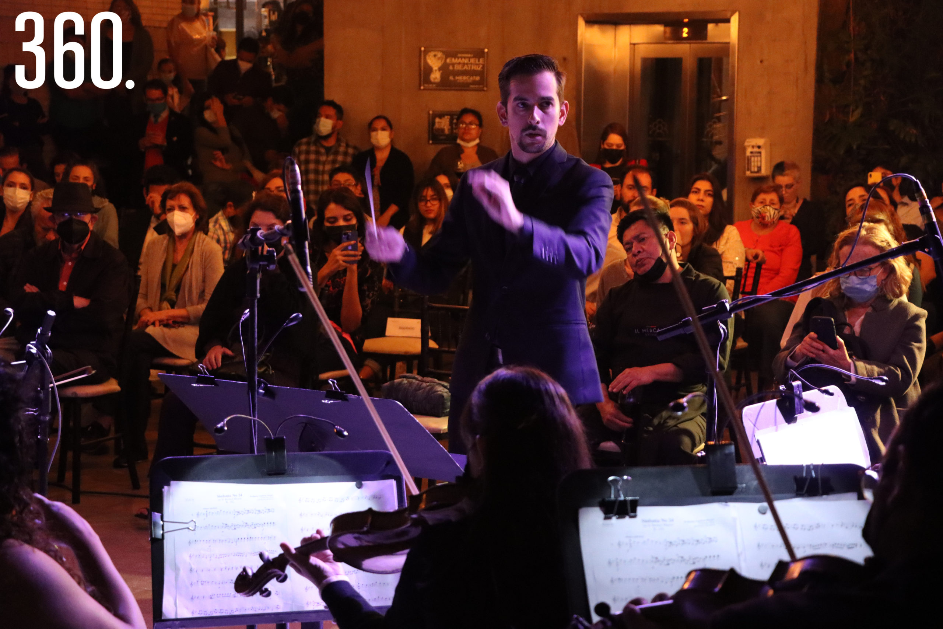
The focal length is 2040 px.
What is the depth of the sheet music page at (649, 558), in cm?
294.7
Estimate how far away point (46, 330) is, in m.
5.85
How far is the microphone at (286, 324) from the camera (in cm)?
528.9
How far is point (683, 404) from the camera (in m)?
3.20
